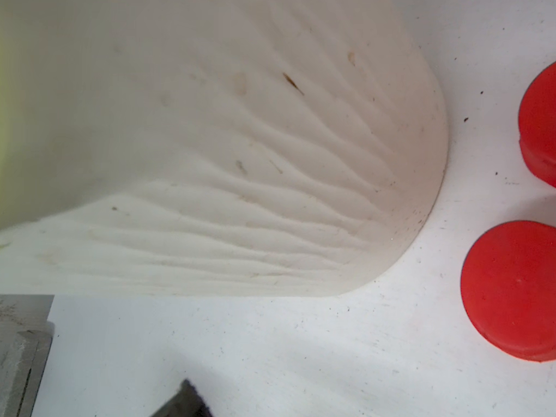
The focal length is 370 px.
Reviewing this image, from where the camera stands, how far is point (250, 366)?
0.339 metres

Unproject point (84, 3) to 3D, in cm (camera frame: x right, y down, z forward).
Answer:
(-4.1, -4.3, 9.6)

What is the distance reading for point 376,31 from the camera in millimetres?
171

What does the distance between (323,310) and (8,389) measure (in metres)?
0.559

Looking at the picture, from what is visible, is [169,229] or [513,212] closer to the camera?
[169,229]

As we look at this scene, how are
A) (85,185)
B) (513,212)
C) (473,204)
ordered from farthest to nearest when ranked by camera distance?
(473,204) → (513,212) → (85,185)

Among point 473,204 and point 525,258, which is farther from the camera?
point 473,204

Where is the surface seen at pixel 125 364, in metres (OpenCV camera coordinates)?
(-0.169, 0.171, 0.495)

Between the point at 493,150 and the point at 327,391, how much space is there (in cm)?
20.1

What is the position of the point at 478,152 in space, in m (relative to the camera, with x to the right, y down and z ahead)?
(0.136, -0.036, 0.225)

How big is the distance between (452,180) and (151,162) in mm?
193

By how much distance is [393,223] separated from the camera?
21.9cm

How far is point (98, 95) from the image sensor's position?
0.106 meters

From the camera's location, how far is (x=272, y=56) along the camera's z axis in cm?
13.0

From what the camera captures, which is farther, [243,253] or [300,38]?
[243,253]

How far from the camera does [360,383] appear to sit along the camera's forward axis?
0.253m

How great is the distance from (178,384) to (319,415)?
0.186m

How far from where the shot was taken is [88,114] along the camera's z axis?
0.107m

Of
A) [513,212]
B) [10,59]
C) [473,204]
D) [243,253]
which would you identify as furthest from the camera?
[473,204]

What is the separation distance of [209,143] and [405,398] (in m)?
0.195

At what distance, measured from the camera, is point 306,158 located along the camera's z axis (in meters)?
0.156

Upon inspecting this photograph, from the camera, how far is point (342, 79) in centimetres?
15.4

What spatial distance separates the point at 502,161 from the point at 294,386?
223mm
